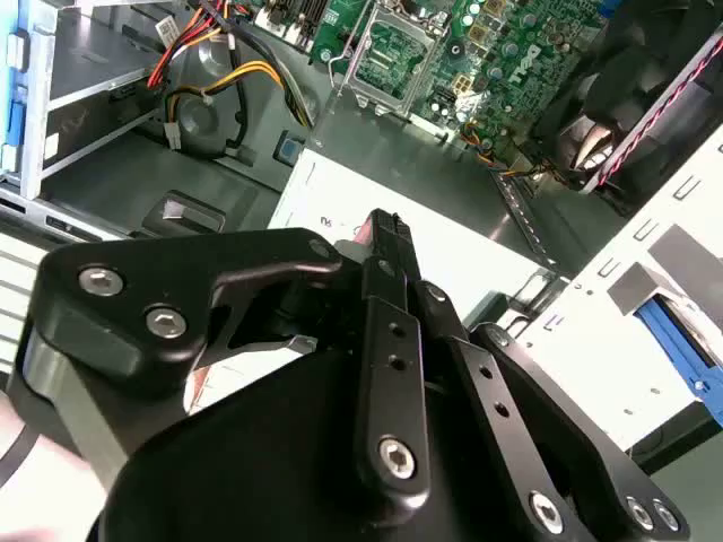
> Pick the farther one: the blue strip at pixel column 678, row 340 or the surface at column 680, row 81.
the blue strip at pixel column 678, row 340
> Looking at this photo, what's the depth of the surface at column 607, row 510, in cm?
Roughly 8.0 cm from the viewpoint.
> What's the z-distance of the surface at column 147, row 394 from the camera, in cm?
7.0 cm, roughly.
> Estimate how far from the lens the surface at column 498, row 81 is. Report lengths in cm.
Looks like 30.6 cm.
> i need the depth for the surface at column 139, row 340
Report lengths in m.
0.066 m, roughly.
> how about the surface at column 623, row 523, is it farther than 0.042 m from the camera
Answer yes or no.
Yes
